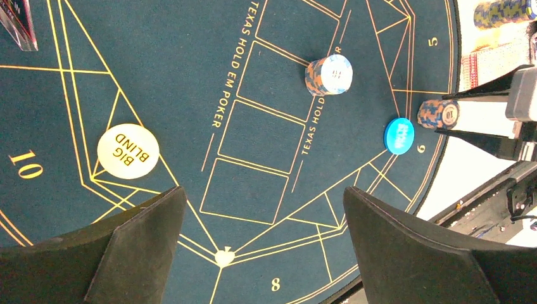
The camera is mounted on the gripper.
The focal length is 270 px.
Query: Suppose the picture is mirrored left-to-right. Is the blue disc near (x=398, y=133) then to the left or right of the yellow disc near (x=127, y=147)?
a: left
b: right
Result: a
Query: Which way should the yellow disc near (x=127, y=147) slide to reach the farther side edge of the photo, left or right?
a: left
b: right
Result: b
